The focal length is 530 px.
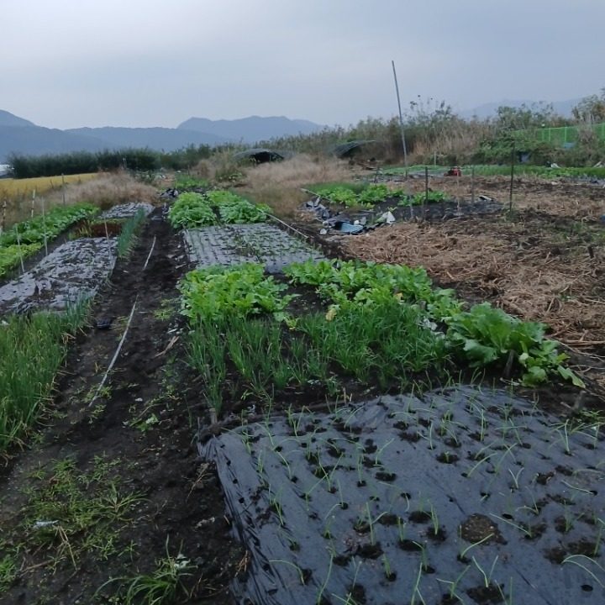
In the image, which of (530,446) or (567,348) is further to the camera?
(567,348)

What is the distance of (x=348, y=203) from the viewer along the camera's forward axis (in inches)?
448

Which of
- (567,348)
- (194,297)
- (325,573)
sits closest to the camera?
(325,573)

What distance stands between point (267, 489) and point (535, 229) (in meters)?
6.26

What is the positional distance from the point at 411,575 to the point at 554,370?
1.82 m

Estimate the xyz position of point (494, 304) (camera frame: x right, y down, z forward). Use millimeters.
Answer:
(1692, 19, 4660)

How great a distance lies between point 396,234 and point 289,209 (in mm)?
4665

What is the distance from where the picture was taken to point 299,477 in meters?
2.32

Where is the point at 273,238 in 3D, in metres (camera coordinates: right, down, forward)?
(-0.44, -0.98, 8.10)

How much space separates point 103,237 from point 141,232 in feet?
4.06

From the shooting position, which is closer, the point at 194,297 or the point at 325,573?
the point at 325,573

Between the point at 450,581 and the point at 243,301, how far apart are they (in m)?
2.99

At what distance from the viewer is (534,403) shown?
2.80 m

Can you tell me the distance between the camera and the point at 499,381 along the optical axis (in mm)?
3162

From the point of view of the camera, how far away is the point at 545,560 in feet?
5.89

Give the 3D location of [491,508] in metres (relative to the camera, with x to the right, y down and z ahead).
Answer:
(0.73, 0.80, 2.05)

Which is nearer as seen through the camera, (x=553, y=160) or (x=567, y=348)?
(x=567, y=348)

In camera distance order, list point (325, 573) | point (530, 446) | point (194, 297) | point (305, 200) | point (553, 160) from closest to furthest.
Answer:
point (325, 573), point (530, 446), point (194, 297), point (305, 200), point (553, 160)

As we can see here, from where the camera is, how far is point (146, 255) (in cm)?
850

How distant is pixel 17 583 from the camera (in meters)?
2.06

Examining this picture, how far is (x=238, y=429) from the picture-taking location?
2.72 meters

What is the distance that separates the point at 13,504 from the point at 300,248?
17.0 feet

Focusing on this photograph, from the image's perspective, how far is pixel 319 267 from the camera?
5391 millimetres
